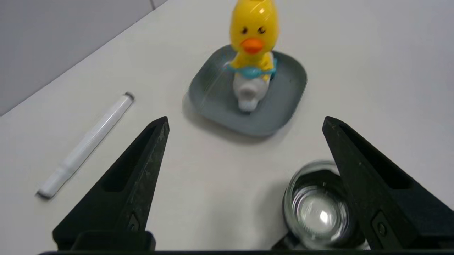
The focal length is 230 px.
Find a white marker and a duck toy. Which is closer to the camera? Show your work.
White marker: at (68, 166), depth ≈ 25.9 cm
Duck toy: at (254, 26), depth ≈ 21.2 cm
Comparison: 21.2 < 25.9
Answer: duck toy
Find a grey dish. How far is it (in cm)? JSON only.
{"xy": [213, 99], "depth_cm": 30.3}
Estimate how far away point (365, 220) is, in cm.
8.8
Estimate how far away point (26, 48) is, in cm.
30.9
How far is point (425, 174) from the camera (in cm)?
23.6
